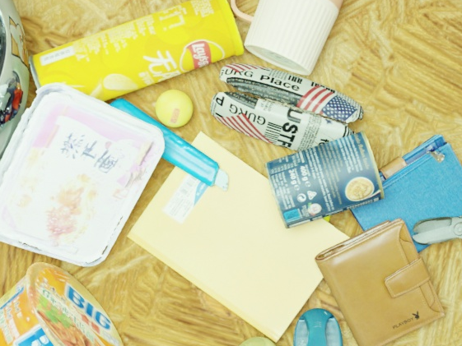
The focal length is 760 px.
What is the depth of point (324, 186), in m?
0.757
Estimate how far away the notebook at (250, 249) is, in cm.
83.8
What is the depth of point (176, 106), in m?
0.798
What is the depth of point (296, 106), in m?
0.787
